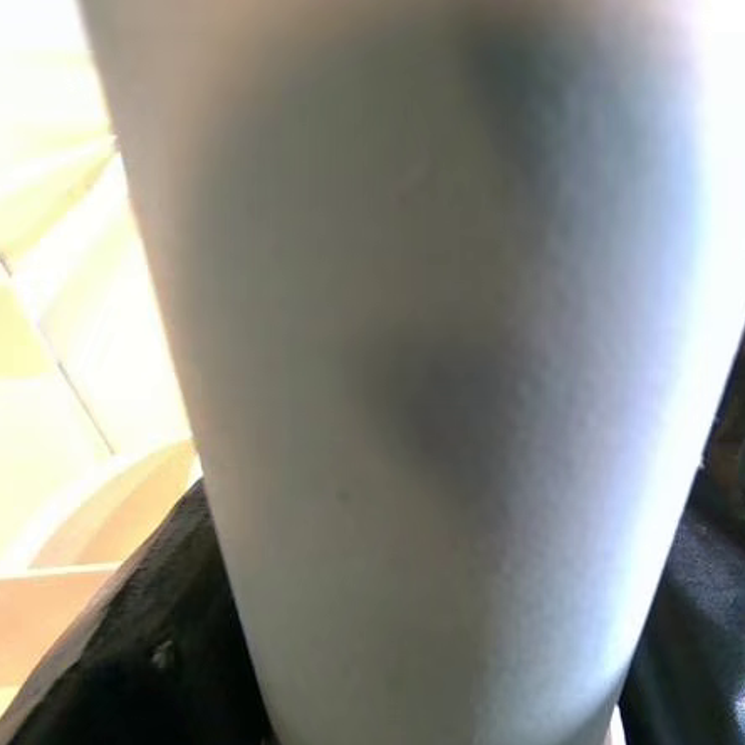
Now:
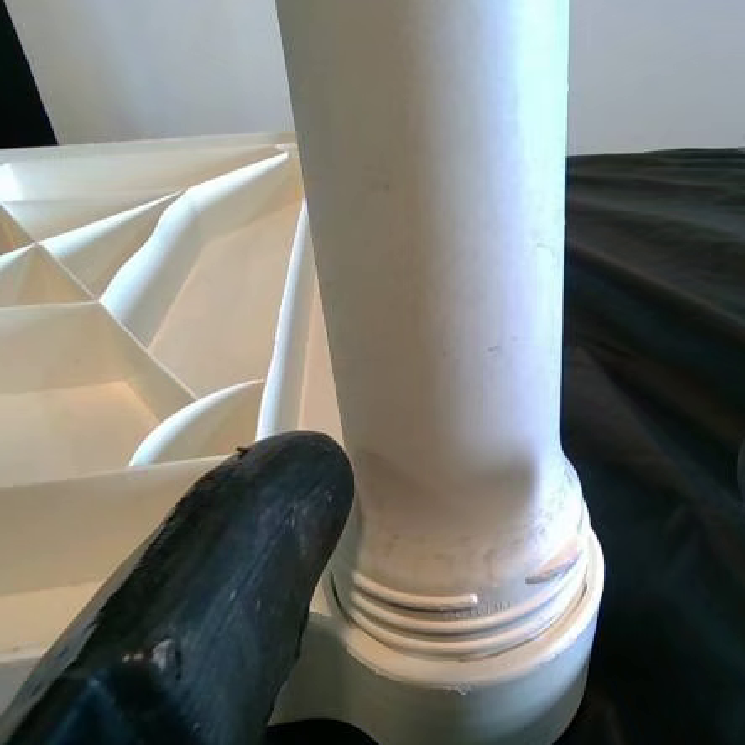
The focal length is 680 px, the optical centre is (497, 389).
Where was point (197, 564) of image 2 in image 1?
on the gripper
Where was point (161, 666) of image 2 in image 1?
on the gripper
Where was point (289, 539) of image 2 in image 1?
on the gripper
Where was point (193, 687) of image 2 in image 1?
on the gripper
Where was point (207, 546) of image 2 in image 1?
on the gripper
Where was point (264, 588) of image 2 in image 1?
on the gripper
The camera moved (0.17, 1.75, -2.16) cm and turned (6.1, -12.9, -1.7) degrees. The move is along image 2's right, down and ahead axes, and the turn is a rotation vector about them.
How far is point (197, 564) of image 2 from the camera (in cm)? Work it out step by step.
In image 1: it moves with the camera, so can't triangulate
Depth ≈ 6.3 cm
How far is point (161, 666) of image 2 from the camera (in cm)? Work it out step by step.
In image 1: it moves with the camera, so can't triangulate
Depth ≈ 5.5 cm
